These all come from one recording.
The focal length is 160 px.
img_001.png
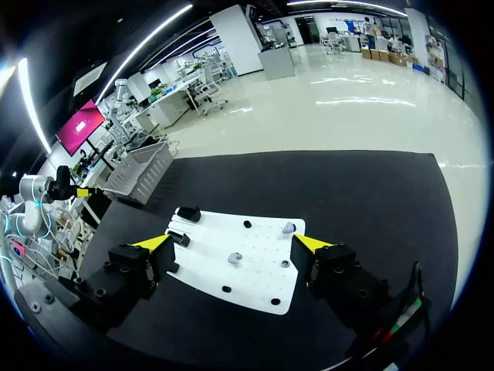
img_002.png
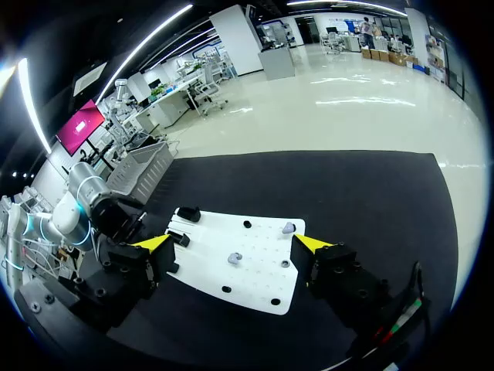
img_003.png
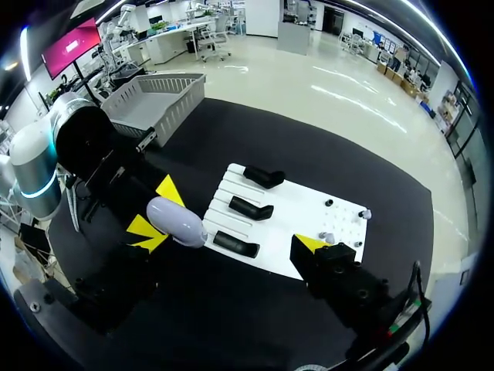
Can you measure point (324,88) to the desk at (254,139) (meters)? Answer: 2.29 meters
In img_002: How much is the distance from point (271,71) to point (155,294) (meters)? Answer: 4.08 meters
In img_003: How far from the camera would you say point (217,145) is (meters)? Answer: 0.34 meters
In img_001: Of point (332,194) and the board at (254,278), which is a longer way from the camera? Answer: Point (332,194)
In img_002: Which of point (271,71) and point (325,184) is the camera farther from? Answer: Point (271,71)
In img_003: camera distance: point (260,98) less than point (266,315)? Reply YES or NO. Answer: NO
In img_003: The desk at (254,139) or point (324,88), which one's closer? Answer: The desk at (254,139)
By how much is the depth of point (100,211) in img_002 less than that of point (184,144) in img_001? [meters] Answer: 2.37 meters
